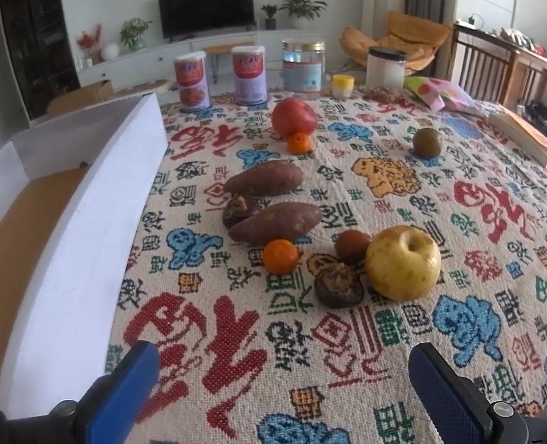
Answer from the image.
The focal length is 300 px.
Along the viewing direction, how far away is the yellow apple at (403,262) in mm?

215 mm

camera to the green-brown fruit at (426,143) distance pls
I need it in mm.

399 mm

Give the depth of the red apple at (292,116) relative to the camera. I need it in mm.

418 mm

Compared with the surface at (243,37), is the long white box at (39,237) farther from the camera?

no

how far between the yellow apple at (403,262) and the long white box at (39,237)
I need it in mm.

431 mm

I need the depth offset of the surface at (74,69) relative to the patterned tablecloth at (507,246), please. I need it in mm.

2021 mm

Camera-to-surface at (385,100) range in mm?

599 mm

